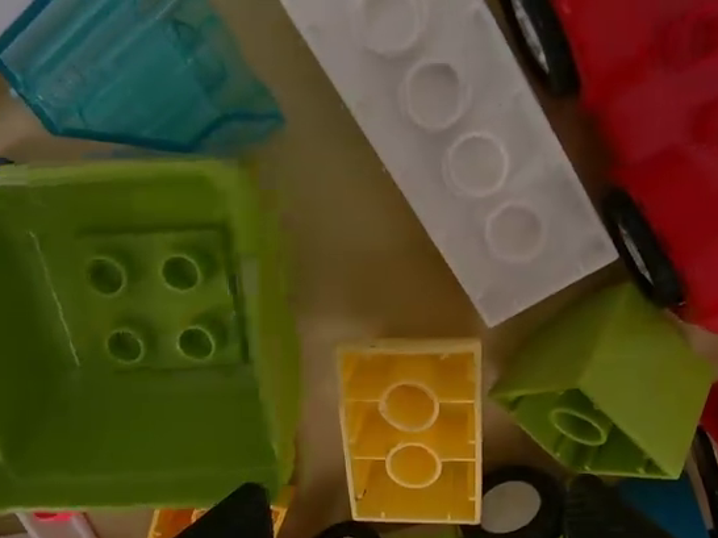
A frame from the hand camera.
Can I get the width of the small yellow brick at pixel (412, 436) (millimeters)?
32
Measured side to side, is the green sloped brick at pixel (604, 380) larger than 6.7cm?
no
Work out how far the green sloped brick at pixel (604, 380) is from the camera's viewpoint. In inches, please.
4.2
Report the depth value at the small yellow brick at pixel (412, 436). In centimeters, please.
12.3
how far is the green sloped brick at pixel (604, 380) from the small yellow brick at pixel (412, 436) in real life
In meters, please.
0.046
